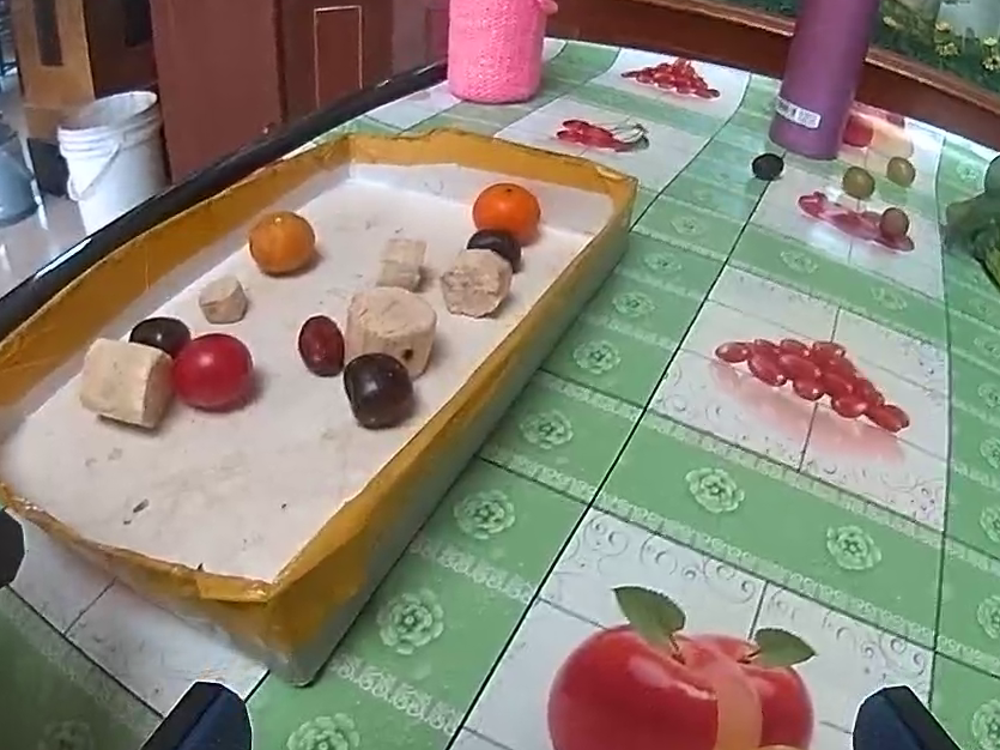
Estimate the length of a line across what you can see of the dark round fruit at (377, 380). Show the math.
Physical size ≈ 2.8 cm
Opposite edges: (372, 354), (386, 427)
Apparent size = √((386 − 372)² + (427 − 354)²) = 74 px
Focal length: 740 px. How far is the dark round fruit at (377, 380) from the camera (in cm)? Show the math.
Depth = focal length × physical size ÷ apparent size = 740 × 2.8 ÷ 74 = 28.0 cm
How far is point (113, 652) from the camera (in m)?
0.197
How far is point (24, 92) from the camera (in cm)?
169.7
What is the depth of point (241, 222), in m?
0.348
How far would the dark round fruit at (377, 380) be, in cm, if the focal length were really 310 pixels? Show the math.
Depth = focal length × physical size ÷ apparent size = 310 × 2.8 ÷ 74 = 11.7 cm
